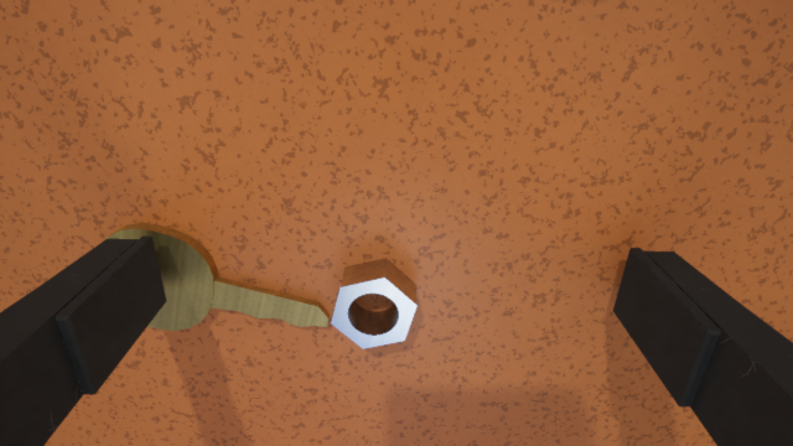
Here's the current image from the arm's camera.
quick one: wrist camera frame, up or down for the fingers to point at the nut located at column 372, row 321 Down
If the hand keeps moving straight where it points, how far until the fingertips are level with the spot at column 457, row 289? 5 millimeters
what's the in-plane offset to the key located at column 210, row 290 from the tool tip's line 39 millimeters left, 6 millimeters down
